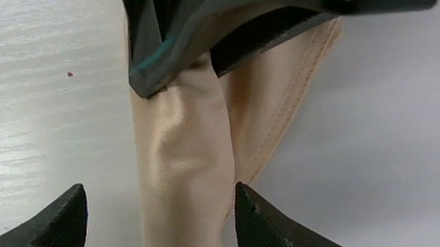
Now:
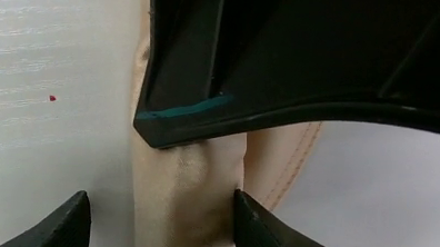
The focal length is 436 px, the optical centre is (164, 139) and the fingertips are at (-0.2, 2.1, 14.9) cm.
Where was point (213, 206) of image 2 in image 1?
[200, 162]
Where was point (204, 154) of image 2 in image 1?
[182, 98]
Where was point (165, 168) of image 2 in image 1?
[152, 118]
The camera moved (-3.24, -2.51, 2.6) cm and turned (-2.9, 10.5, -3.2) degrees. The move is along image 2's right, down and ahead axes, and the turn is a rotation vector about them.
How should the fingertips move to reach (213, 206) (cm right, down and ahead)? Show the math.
In image 1: (200, 162)
Lens distortion: small
Without the rotation = (200, 162) rotated by (2.9, -10.5, 3.2) degrees = (119, 140)
Parallax in x = 119 − 213 = -94 px
Pixels from centre = 119 − 164 = -45 px
Depth = (focal length × move right − pixels from centre × move ahead) ÷ parallax = (436 × (-3.24) − (-45) × 2.6) ÷ (-94) = (-1412.64 − (-117)) ÷ (-94) = -1295.64 ÷ (-94) = 13.8 cm
Right of the camera = (x − centre x) × depth ÷ focal length = (213 − 164) × 13.8 ÷ 436 = 1.6 cm
Down from the camera = (y − centre y) × depth ÷ focal length = (206 − 139) × 13.8 ÷ 436 = 2.1 cm
From the fingertips = (right, down, depth) − fingertips = (1.6, 2.1, 13.8) − (-0.2, 2.1, 14.9) = (1.8, 0.0, -1.1) cm
Between the fingers? yes
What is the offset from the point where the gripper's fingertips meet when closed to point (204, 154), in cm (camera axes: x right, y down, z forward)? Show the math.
In image 1: (182, 98)
Lens distortion: small
Without the rotation = (182, 98) rotated by (2.9, -10.5, 3.2) degrees = (104, 74)
Parallax in x = 104 − 204 = -100 px
Pixels from centre = 104 − 164 = -60 px
Depth = (focal length × move right − pixels from centre × move ahead) ÷ parallax = (436 × (-3.24) − (-60) × 2.6) ÷ (-100) = (-1412.64 − (-156)) ÷ (-100) = -1256.64 ÷ (-100) = 12.6 cm
Right of the camera = (x − centre x) × depth ÷ focal length = (204 − 164) × 12.6 ÷ 436 = 1.2 cm
Down from the camera = (y − centre y) × depth ÷ focal length = (154 − 139) × 12.6 ÷ 436 = 0.4 cm
From the fingertips = (right, down, depth) − fingertips = (1.2, 0.4, 12.6) − (-0.2, 2.1, 14.9) = (1.4, -1.7, -2.3) cm
Between the fingers? no
